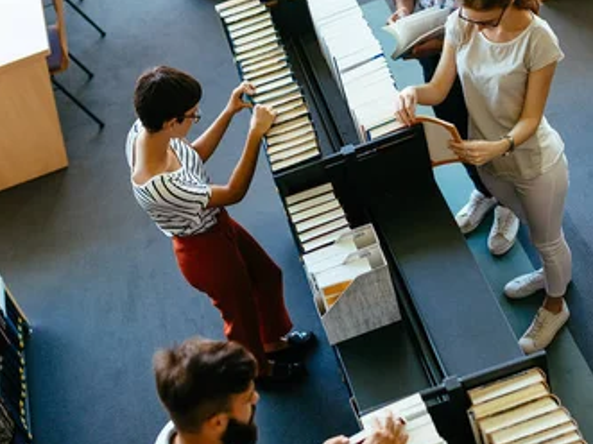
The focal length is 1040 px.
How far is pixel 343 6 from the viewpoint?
4312 mm

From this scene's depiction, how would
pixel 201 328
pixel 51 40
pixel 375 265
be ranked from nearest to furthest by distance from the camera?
pixel 375 265 < pixel 201 328 < pixel 51 40

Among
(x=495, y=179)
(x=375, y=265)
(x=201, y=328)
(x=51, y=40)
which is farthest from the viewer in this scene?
(x=51, y=40)

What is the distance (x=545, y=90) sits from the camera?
365 centimetres

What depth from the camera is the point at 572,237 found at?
493 cm

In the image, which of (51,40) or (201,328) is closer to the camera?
(201,328)

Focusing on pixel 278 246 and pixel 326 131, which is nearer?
pixel 326 131

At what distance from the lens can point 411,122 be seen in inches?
143

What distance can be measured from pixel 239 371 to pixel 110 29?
5.07 meters

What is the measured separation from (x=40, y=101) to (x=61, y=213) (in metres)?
0.66

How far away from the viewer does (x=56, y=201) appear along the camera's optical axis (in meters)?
6.05

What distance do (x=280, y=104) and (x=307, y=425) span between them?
1448 mm

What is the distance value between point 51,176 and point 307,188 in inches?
116

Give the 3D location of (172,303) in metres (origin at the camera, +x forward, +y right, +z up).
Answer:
(5.27, -0.63, -0.41)

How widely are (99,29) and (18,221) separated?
174 centimetres

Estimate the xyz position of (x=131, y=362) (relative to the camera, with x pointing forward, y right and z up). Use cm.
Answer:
(507, -81, -69)

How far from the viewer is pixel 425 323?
335 centimetres

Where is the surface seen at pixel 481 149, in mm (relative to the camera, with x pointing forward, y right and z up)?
(3652, 643, 253)

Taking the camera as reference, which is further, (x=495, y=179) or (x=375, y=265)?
(x=495, y=179)

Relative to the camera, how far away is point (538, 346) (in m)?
4.43

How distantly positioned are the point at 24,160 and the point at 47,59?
61 centimetres

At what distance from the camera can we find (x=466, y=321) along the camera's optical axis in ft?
10.9

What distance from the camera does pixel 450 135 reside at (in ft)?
12.0
